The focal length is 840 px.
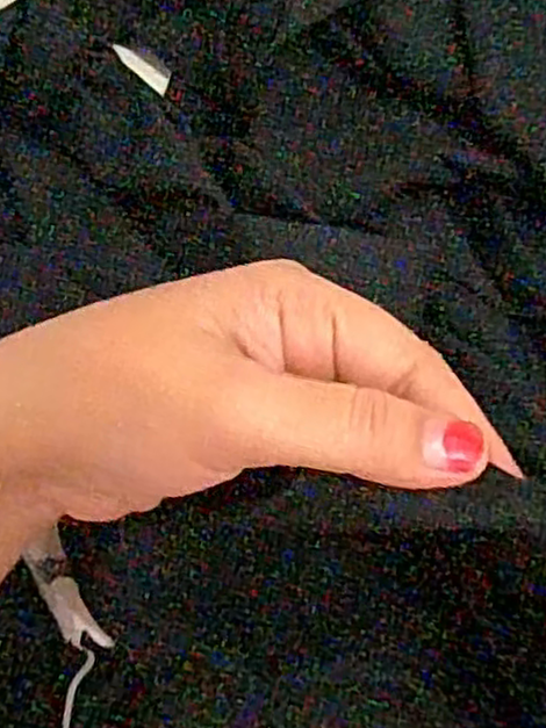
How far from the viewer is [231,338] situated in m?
0.192

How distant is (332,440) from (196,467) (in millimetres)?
30

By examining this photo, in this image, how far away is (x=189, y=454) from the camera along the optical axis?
180 mm

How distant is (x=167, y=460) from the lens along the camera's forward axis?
182mm

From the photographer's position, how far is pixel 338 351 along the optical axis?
0.654 feet

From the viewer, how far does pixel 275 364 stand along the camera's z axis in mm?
197

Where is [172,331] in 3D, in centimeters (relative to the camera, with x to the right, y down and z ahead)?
(-2.3, -0.8, 18.7)

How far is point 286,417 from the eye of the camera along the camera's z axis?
0.588ft

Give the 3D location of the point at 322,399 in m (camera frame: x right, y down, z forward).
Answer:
(0.010, 0.007, 0.181)

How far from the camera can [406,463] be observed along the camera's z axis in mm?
185

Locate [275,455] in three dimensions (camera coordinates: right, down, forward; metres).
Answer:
(0.000, 0.019, 0.181)

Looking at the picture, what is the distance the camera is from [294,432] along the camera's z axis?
18.0 cm

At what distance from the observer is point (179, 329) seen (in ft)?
0.615
